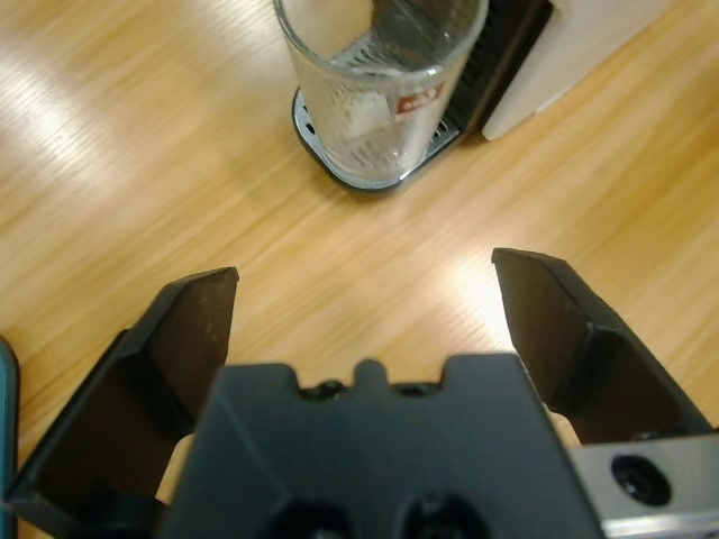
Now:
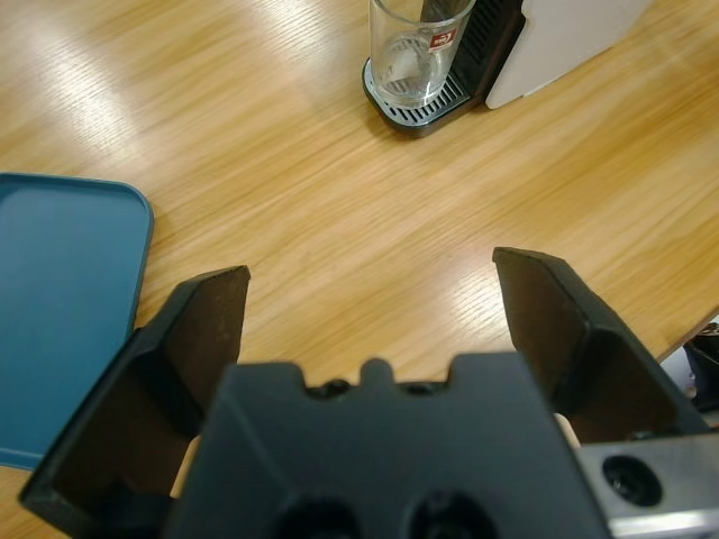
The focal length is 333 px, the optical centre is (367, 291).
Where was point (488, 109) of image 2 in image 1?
[485, 140]
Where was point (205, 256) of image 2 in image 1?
hidden
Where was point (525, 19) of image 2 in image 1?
[550, 11]
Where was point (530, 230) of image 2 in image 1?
hidden
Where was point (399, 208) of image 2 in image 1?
[370, 306]
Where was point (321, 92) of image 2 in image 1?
[239, 142]
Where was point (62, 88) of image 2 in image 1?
out of view
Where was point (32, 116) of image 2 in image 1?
out of view
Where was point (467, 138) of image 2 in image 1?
[460, 187]
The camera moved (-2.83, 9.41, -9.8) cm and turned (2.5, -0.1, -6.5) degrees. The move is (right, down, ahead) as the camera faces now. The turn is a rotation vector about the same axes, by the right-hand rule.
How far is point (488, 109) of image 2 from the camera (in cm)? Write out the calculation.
Same point in image 1: (485, 140)
Lens distortion: small
Corrected for the turn = (485, 140) rotated by (-2.5, 0.1, 6.5) degrees = (499, 171)
Shift in y = 171 − 109 = 62 px
Pixels from centre = 171 − 291 = -120 px
Depth = (focal length × move down − pixels from centre × move ahead) ÷ shift = (333 × 9.41 − (-120) × (-9.8)) ÷ 62 = (3133.53 − 1176) ÷ 62 = 1957.53 ÷ 62 = 31.6 cm
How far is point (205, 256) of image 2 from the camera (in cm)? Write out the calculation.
Same point in image 1: hidden, so can't triangulate
Depth by eye ≈ 29.0 cm
